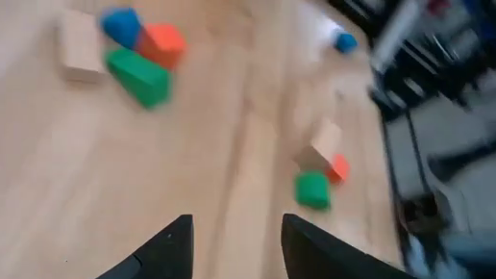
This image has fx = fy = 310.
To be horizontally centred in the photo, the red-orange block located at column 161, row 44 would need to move right.
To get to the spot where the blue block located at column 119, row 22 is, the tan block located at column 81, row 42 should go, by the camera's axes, 2.2 centimeters right, 2.8 centimeters up and 2.6 centimeters forward.
